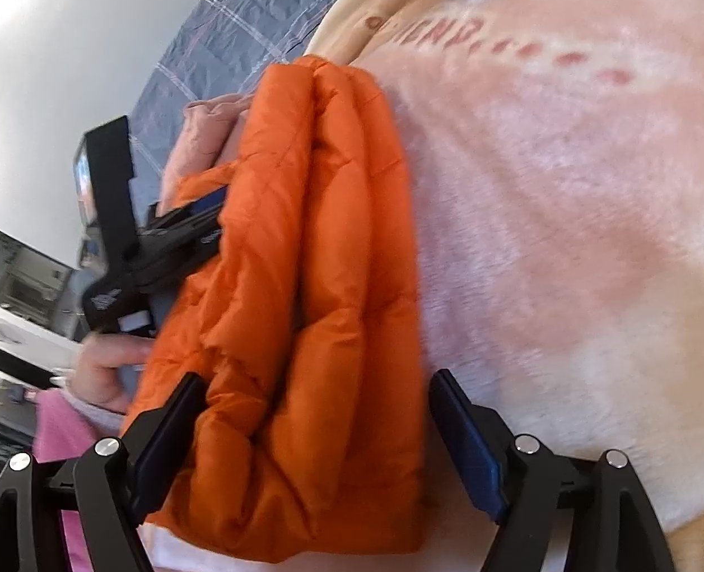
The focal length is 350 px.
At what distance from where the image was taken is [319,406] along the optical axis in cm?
9.0

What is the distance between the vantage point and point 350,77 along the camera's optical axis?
0.560 ft

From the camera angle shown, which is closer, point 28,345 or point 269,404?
point 269,404

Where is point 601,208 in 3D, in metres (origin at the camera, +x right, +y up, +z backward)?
(0.081, 0.024, -0.088)

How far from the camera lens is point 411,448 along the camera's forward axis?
99 mm

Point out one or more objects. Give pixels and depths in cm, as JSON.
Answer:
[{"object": "jacket", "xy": [313, 268], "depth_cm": 10.9}]

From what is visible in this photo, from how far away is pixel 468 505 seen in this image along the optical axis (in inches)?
3.66

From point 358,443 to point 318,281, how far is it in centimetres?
5.4

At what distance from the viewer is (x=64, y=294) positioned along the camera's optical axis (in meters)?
2.988

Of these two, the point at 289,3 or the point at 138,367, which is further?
the point at 289,3

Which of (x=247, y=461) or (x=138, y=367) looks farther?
(x=138, y=367)

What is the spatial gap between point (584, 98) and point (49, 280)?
457.5cm

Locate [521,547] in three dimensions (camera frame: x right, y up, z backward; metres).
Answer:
(0.032, -0.047, -0.044)

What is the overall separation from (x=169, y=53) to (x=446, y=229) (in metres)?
1.271

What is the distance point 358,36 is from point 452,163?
48.2 cm

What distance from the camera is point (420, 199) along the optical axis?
154 millimetres

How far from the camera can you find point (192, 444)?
0.289 ft

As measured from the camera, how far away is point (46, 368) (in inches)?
92.76
